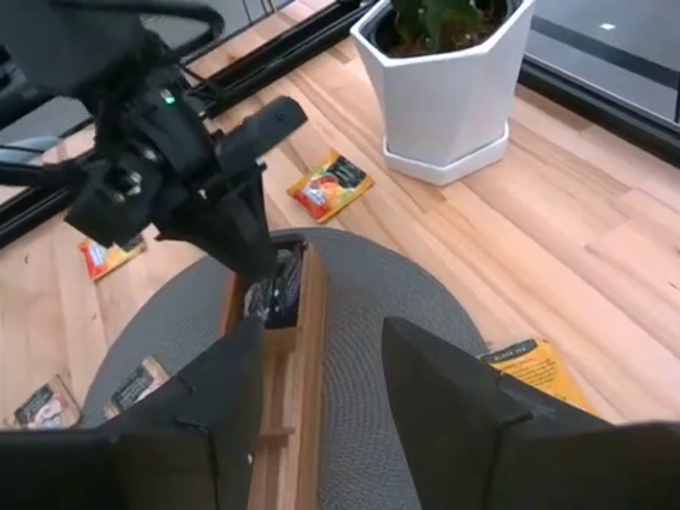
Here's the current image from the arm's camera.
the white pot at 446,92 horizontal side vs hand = right
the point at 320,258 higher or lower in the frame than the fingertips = higher
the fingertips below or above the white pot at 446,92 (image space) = below
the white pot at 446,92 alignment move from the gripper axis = right 0.120 m, then up 0.051 m
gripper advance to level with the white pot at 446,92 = 0.296 m
